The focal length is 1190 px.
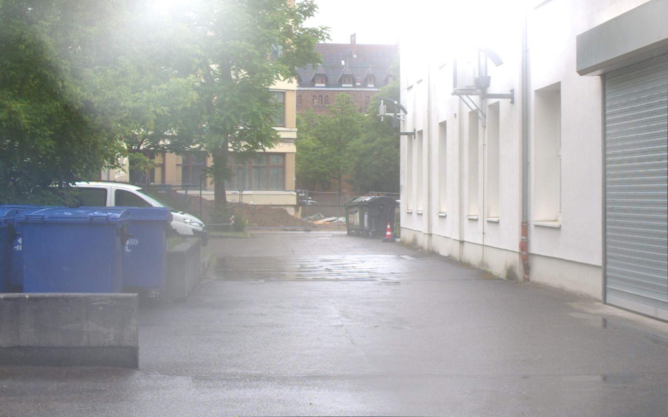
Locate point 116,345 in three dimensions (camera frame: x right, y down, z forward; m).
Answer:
(-1.68, 1.09, 9.26)

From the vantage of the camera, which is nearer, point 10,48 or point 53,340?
point 53,340

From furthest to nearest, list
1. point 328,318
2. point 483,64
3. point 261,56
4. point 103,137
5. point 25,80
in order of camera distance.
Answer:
point 261,56, point 483,64, point 103,137, point 25,80, point 328,318

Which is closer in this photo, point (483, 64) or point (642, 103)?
point (642, 103)

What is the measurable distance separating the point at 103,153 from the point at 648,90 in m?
10.2

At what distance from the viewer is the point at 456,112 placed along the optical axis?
2884 cm

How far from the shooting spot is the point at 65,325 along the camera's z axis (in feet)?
30.2

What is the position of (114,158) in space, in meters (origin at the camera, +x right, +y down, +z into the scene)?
(-4.41, -0.93, 24.25)

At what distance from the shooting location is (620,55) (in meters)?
15.2

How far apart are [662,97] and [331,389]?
24.5 feet

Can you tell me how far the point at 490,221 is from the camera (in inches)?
967

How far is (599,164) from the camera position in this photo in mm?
17290

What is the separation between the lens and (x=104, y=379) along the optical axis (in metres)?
9.03

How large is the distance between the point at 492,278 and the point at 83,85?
8.50 m

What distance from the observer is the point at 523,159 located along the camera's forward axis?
21.6m

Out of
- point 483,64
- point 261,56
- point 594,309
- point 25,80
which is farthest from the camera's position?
point 261,56

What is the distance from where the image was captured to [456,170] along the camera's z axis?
2979cm

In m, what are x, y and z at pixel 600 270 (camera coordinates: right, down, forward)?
(3.92, 0.96, 17.41)

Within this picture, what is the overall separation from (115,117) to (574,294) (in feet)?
26.6

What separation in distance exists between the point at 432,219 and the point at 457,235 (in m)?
3.82

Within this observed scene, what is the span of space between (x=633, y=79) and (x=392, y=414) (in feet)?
29.8

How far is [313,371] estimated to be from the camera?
32.9ft

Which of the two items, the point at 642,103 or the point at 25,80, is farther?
the point at 25,80
